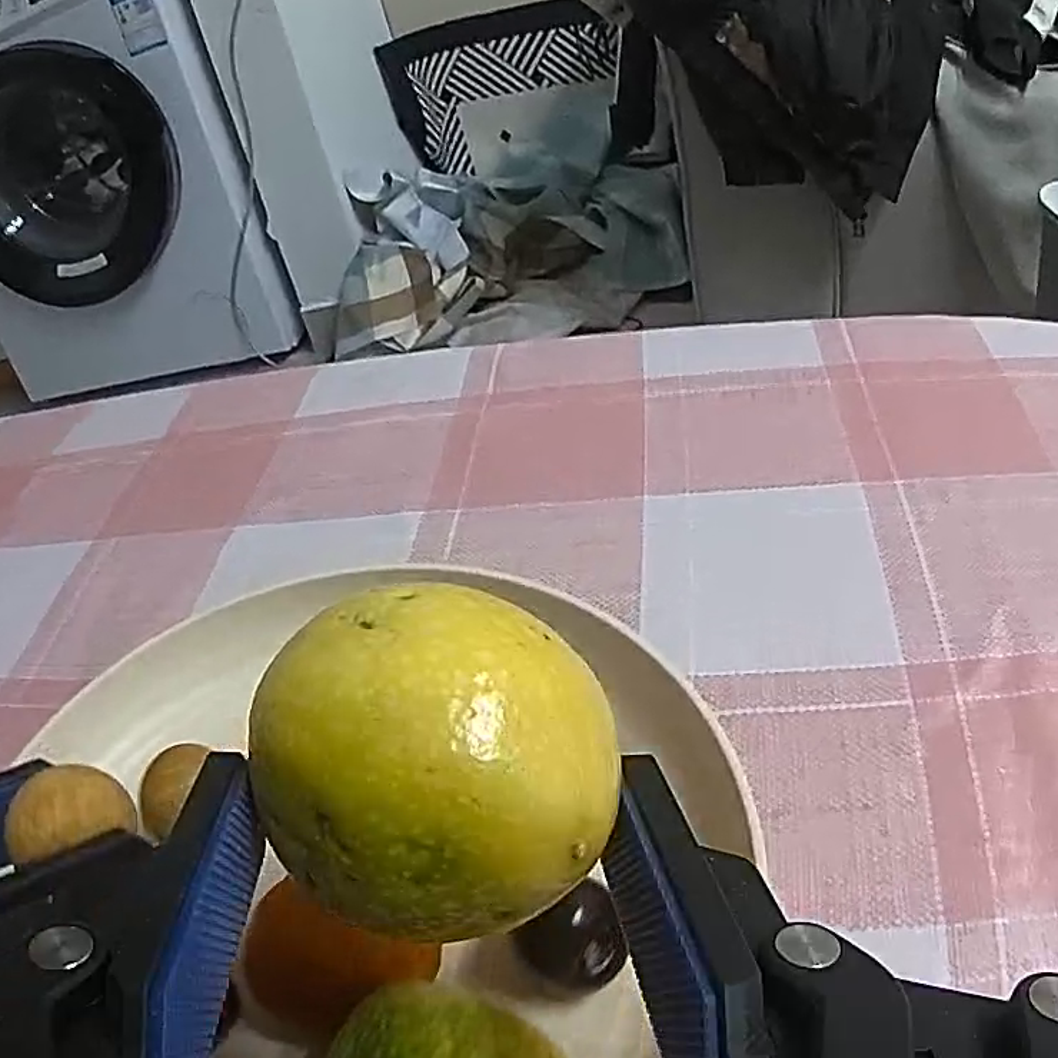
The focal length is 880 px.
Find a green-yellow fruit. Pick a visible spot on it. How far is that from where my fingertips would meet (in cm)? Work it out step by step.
Where the fingertips would meet: at (434, 807), depth: about 12.9 cm
Green-yellow fruit: at (432, 748), depth: about 10.1 cm
Ahead = object depth - fingertip depth = 10.1 - 12.9 = -2.8 cm
Right of the fingertips: about -0.1 cm
Down from the fingertips: about -1.5 cm
Straight-line distance = sqrt(ahead^2 + right^2 + down^2) = sqrt((-2.8)^2 + (-0.1)^2 + (-1.5)^2) = 3.2 cm
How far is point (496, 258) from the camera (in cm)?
152.0
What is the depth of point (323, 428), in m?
0.38
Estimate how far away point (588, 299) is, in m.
1.52
